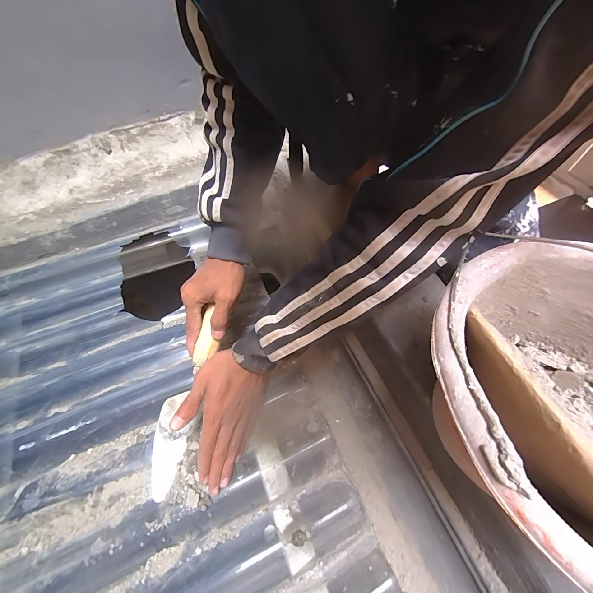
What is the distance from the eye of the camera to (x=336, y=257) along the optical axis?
27.9 centimetres

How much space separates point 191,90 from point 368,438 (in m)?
0.697

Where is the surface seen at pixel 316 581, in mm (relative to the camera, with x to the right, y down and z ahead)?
(21, 307, 299)

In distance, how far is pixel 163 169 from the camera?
1.801 ft

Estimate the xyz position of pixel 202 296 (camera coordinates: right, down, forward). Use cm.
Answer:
(-11.6, 0.0, 34.4)

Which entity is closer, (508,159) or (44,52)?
(508,159)

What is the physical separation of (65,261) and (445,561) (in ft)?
2.444

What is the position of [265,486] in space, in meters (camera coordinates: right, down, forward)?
(-0.039, 0.236, 0.346)

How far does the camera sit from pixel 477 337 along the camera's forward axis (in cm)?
22.5

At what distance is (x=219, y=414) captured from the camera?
1.051 feet

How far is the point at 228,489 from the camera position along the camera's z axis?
330 mm

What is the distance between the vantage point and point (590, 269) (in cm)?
24.7

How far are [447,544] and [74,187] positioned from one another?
2.631 feet

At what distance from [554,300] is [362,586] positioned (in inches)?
13.85

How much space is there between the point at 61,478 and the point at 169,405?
0.148m

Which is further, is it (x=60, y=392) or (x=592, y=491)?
(x=60, y=392)

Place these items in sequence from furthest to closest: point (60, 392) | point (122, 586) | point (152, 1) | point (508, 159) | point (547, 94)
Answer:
point (152, 1) → point (60, 392) → point (122, 586) → point (508, 159) → point (547, 94)

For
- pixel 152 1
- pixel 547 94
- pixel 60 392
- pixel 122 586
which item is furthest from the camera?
pixel 152 1

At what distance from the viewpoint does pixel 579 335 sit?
0.285 metres

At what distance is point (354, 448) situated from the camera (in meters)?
0.431

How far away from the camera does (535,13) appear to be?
18.9cm

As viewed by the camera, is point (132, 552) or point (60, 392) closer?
point (132, 552)

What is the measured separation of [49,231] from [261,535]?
0.586 meters
